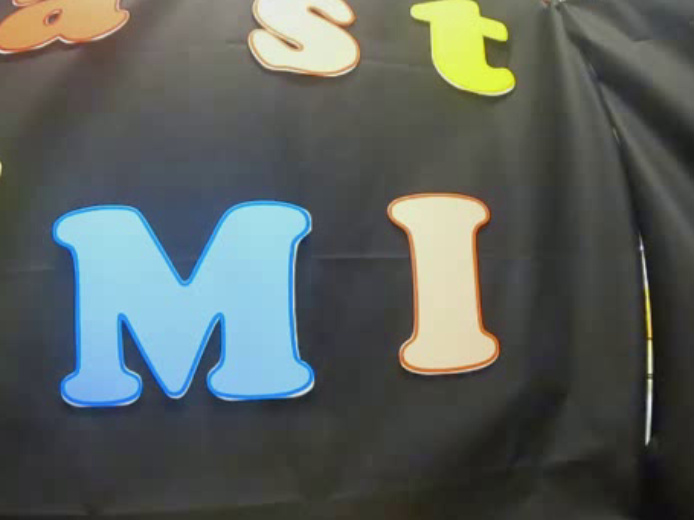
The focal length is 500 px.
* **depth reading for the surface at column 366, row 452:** 63.5 cm
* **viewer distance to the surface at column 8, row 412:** 49.3 cm
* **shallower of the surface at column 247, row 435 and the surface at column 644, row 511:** the surface at column 247, row 435
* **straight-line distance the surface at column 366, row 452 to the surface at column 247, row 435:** 17.4 cm
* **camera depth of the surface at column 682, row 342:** 69.3 cm
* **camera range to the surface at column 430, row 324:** 68.8 cm
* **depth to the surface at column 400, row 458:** 64.8 cm
